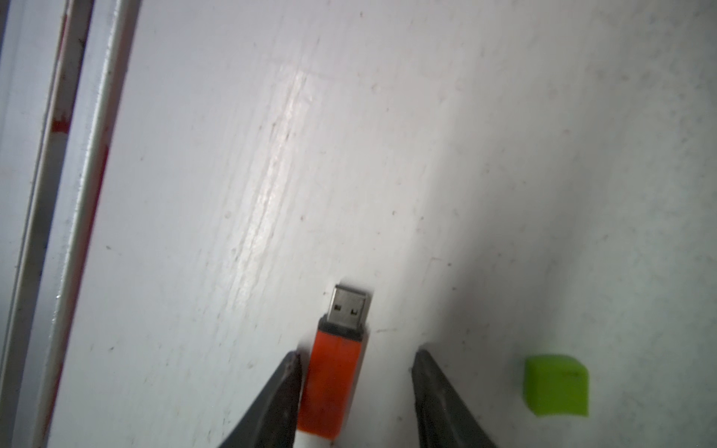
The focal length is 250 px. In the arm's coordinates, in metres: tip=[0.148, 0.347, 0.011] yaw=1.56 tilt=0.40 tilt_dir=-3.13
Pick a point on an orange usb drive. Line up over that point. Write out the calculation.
Orange usb drive: pixel (334, 380)
Where the gripper would land: (357, 365)
Gap right in the image ~ -0.009 m
Gap up in the image ~ -0.003 m
Image right, in the arm's axes = (cos(yaw), sin(yaw)) = (cos(1.56), sin(1.56)) = (0.011, 1.000)
Image up, in the arm's axes = (-sin(yaw), cos(yaw)) = (-1.000, 0.011)
Move = gap right * image right + gap up * image up = -0.009 * (0.011, 1.000) + (-0.003) * (-1.000, 0.011) = (0.003, -0.009) m
Goal = tip + move = (0.148, 0.347) + (0.003, -0.009) = (0.151, 0.338) m
Distance to move = sqrt(0.003**2 + (-0.009)**2) = 0.009 m
Lined up before the move (within 0.02 m)? 0.009 < 0.02, so yes
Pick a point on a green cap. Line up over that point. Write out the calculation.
Green cap: pixel (555, 385)
Where the gripper would land: (357, 365)
Gap right in the image ~ 0.069 m
Gap up in the image ~ -0.002 m
Image right, in the arm's axes = (cos(yaw), sin(yaw)) = (cos(1.56), sin(1.56)) = (0.011, 1.000)
Image up, in the arm's axes = (-sin(yaw), cos(yaw)) = (-1.000, 0.011)
Move = gap right * image right + gap up * image up = 0.069 * (0.011, 1.000) + (-0.002) * (-1.000, 0.011) = (0.003, 0.069) m
Goal = tip + move = (0.148, 0.347) + (0.003, 0.069) = (0.151, 0.416) m
Distance to move = sqrt(0.003**2 + 0.069**2) = 0.069 m
Lined up before the move (within 0.02 m)? 0.069 >= 0.02, so no
